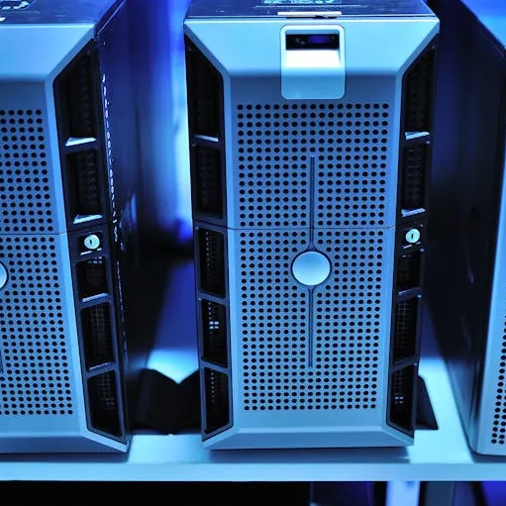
[request] Determine whether the plastic front panel at (x=308, y=233) is narrower than 0.3 meters.
[reply] yep
[request] i need the depth for the tower server at (x=9, y=199)
[reply] 1.32 meters
[request] Report the longest visible dimension of the plastic front panel at (x=308, y=233).
[reply] 0.42 meters
